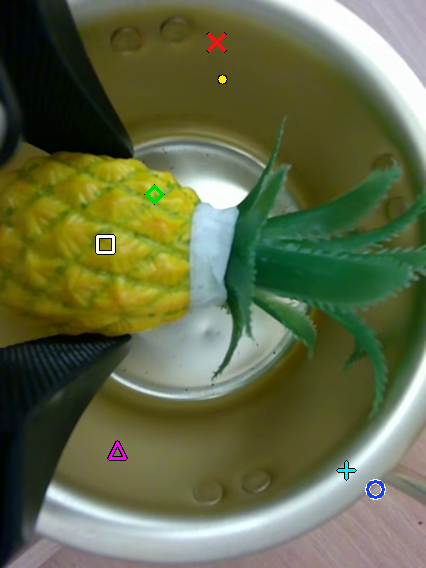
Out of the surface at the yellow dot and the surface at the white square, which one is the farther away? From the camera's viewpoint, the farther of the surface at the yellow dot and the surface at the white square is the surface at the yellow dot.
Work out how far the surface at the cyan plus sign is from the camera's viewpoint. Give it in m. Looking through the camera, the surface at the cyan plus sign is about 0.096 m away.
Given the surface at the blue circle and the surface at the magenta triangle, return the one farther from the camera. Of the surface at the blue circle and the surface at the magenta triangle, the one farther from the camera is the surface at the blue circle.
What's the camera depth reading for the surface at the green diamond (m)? The surface at the green diamond has a depth from the camera of 0.090 m.
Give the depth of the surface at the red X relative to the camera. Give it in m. The surface at the red X sits 0.105 m from the camera.
